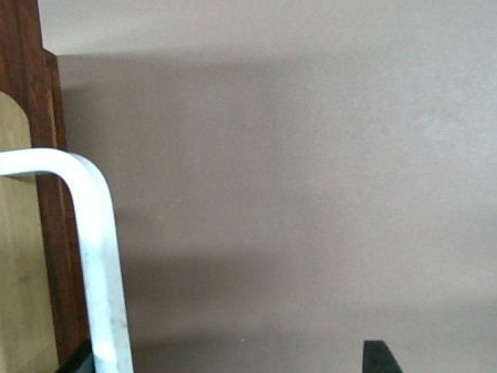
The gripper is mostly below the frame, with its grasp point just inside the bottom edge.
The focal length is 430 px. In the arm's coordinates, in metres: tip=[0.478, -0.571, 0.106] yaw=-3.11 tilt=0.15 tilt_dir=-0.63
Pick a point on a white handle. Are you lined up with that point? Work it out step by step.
White handle: pixel (84, 179)
Going straight down, the gripper lands at: (269, 296)
Gap right in the image ≈ -0.042 m
Gap up in the image ≈ 0.070 m
Image right, in the arm's axes = (cos(yaw), sin(yaw)) = (cos(-3.11), sin(-3.11)) = (-1.000, -0.032)
Image up, in the arm's axes = (-sin(yaw), cos(yaw)) = (0.032, -1.000)
Move = gap right * image right + gap up * image up = -0.042 * (-1.000, -0.032) + 0.070 * (0.032, -1.000) = (0.044, -0.069) m
Goal = tip + move = (0.478, -0.571) + (0.044, -0.069) = (0.522, -0.640) m
Length of the move = sqrt(0.044^2 + (-0.069)^2) = 0.082 m
Lined up (within 0.02 m)? 0.082 >= 0.02, so no
